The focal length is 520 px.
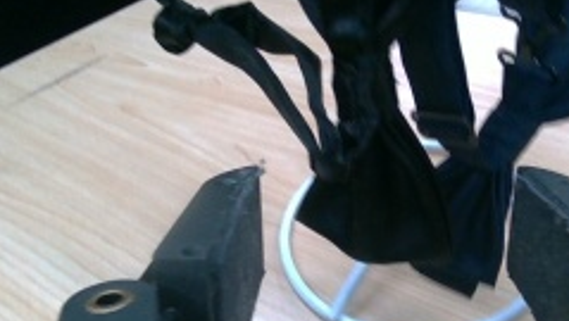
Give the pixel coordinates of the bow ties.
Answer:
(403, 160)

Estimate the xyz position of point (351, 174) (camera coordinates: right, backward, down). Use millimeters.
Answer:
(18, -137, 4)

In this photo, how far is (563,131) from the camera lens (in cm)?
29.7

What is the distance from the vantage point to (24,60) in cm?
50.3

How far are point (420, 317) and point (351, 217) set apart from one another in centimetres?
9.8

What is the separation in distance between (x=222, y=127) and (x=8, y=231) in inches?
5.53

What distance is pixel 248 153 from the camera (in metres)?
0.333

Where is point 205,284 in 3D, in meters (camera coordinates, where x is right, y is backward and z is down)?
(-0.010, -0.071, 0.017)

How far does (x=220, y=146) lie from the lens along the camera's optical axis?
34.4 cm

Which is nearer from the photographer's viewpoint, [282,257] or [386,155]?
[386,155]

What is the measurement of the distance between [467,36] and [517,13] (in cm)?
28.1

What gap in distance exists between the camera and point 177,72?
436 millimetres

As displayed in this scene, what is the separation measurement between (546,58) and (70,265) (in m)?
0.247

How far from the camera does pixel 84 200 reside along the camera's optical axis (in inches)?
12.74

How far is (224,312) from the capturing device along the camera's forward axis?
0.074 meters

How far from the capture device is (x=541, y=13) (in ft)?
0.453

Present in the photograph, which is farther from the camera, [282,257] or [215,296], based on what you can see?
[282,257]

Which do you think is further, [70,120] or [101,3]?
[101,3]
